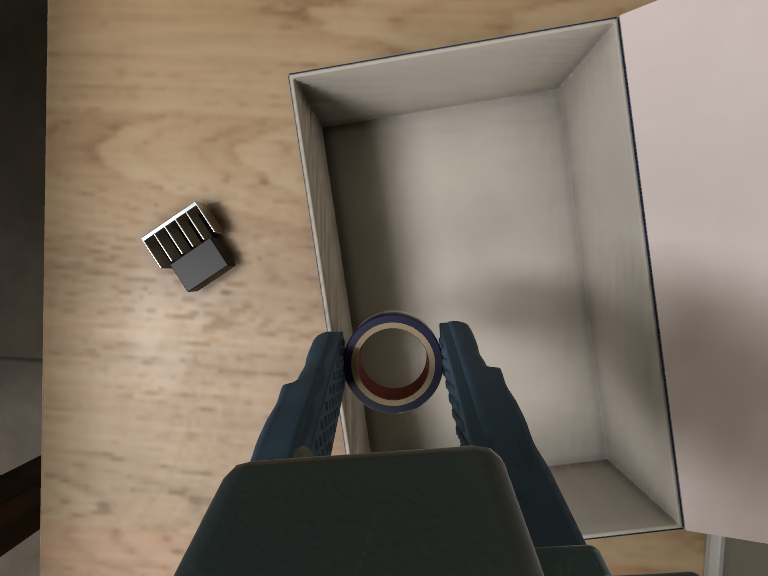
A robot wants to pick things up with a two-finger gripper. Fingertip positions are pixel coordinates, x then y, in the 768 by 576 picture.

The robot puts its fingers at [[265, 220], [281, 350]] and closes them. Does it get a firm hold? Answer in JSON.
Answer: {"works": false, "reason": "misses"}

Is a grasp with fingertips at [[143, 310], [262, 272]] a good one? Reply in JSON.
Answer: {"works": false, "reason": "slips"}

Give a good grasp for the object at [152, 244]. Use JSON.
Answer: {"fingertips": [[155, 278], [238, 221]]}

